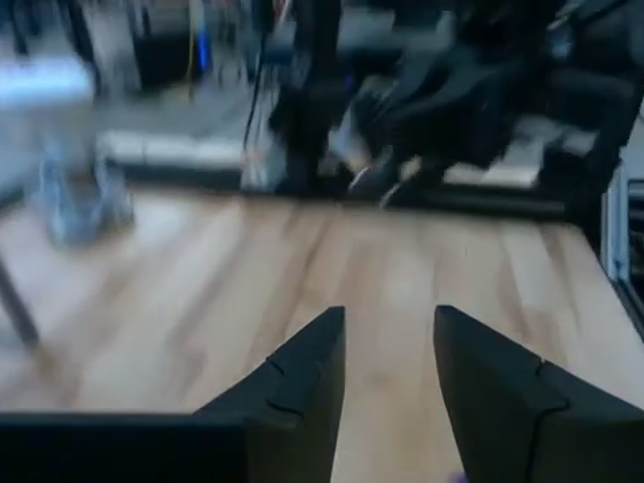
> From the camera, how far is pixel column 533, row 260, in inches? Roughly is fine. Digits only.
18
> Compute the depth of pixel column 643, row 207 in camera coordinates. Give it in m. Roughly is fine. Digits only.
0.52
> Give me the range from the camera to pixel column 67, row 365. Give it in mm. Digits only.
354
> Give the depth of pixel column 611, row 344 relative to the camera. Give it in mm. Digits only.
350
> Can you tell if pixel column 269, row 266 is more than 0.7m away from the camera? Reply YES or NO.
NO
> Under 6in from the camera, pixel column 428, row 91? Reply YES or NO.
NO
